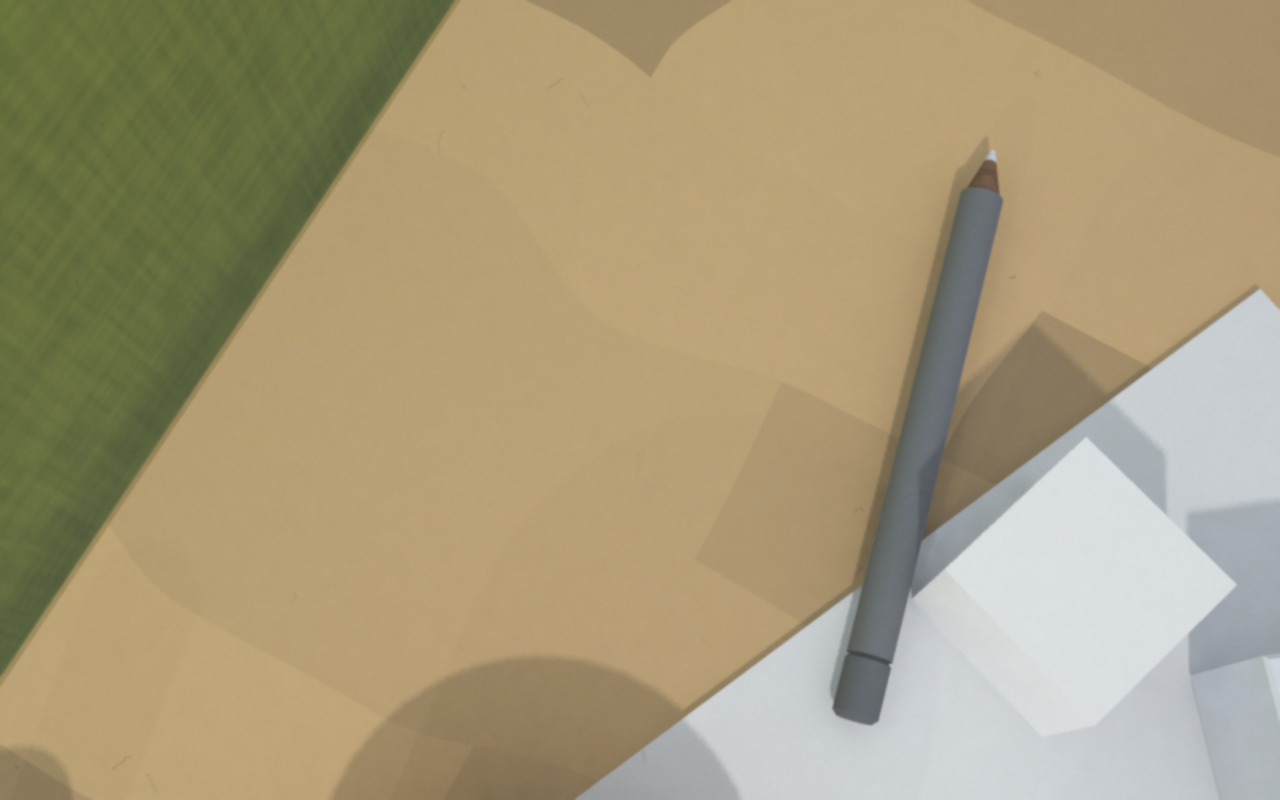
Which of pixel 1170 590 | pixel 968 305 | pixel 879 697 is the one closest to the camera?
pixel 1170 590

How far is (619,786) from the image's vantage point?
0.28 m

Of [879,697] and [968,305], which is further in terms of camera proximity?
[968,305]

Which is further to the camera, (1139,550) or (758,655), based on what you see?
(758,655)

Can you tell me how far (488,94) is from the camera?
324 mm

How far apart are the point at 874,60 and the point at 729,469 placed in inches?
3.93

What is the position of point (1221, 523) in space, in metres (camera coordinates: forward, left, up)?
(0.293, -0.117, -0.025)

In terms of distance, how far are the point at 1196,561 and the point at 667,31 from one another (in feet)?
0.53

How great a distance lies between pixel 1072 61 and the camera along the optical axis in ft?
1.06

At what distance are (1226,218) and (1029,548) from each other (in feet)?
0.34

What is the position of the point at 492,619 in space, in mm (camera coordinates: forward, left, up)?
(292, 30, -44)

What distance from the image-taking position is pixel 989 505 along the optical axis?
0.29 meters

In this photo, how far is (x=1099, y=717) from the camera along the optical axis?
0.812 feet

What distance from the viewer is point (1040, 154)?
0.32 m

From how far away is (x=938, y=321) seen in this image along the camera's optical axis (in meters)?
0.30

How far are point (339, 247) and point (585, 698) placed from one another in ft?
0.36

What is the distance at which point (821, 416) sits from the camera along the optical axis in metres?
0.30

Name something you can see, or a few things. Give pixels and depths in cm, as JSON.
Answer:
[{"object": "cube", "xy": [1074, 593], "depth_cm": 25.3}]
